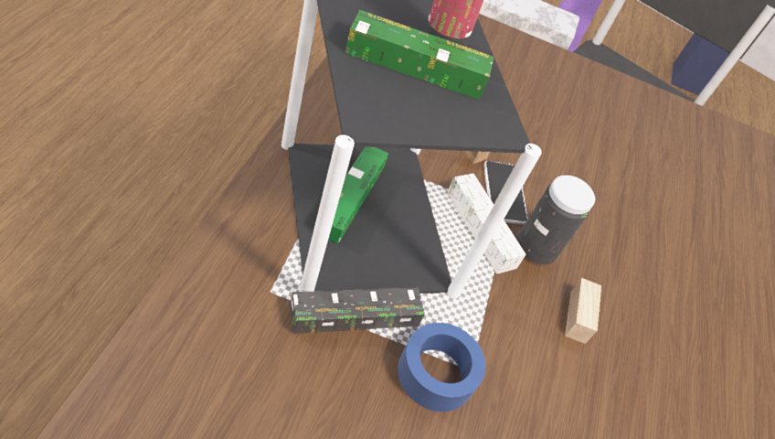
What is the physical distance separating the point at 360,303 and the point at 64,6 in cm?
204.1

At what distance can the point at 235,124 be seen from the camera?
7.382 feet

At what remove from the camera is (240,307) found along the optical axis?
96.4cm

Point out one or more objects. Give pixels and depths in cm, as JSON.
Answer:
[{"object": "box", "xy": [474, 216], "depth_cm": 114.2}]

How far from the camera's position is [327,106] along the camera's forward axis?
1280 millimetres

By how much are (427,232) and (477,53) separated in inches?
14.16

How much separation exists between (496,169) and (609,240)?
243mm

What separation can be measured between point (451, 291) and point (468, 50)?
38.1cm

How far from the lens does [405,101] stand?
829mm

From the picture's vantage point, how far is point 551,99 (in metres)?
1.47

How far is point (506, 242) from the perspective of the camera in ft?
3.63

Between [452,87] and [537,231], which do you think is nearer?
[452,87]

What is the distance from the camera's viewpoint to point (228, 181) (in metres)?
2.09

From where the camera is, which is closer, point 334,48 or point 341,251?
point 334,48

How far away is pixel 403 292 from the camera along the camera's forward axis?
3.288ft

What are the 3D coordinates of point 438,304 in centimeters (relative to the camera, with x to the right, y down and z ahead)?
(7.9, 13.2, 104.9)

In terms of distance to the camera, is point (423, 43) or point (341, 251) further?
point (341, 251)

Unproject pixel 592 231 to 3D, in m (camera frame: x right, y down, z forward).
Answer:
(0.377, 0.023, 1.233)
